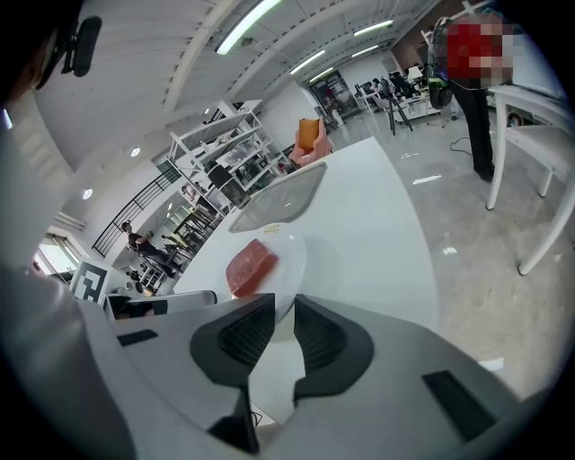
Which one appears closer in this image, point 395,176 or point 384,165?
point 395,176

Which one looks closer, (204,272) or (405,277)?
(405,277)

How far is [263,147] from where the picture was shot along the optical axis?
9.053ft

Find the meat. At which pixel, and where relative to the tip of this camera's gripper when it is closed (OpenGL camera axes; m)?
(252,267), offset (-0.028, 0.011, -0.025)

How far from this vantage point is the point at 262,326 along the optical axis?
0.088 meters

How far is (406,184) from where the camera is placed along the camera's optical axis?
106.0cm

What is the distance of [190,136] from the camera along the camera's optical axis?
5.059 ft

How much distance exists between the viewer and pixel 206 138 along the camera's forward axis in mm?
2112

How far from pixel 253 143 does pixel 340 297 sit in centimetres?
300.0

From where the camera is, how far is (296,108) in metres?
4.602

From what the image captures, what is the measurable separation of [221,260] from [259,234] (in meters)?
0.249

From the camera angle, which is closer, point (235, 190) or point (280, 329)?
point (280, 329)

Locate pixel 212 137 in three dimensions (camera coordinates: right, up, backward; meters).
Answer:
(-1.537, 1.821, -2.314)

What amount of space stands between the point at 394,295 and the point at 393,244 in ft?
0.178

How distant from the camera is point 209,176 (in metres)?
0.529

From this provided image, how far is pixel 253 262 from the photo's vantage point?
0.134 metres

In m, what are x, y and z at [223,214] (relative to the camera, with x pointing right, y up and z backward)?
(-1.180, 0.214, -2.383)

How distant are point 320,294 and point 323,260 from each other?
0.043 metres
